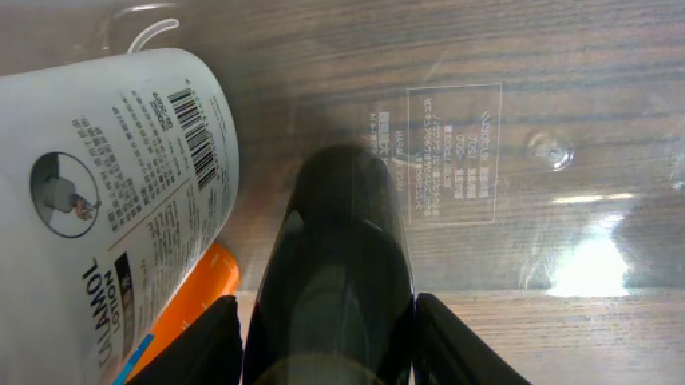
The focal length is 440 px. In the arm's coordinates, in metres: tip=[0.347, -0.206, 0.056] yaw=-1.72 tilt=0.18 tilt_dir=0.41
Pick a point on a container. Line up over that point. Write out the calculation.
Container: pixel (565, 28)
Where the gripper would land: (345, 204)
Gap right in the image ≈ 0.066 m
Gap up in the image ≈ 0.061 m
Image right, in the arm's axes = (cos(yaw), sin(yaw)) = (cos(-1.72), sin(-1.72)) = (-0.149, -0.989)
Image up, in the arm's axes = (-sin(yaw), cos(yaw)) = (0.989, -0.149)
Move = gap right · image right + gap up · image up = 0.066 · (-0.149, -0.989) + 0.061 · (0.989, -0.149) = (0.050, -0.074) m
New position = tip + move = (0.347, -0.206) + (0.050, -0.074) = (0.397, -0.280) m
Distance to move = √(0.050² + (-0.074)²) = 0.089 m
Lined up to begin with (within 0.02 m)? 0.089 ≥ 0.02, so no
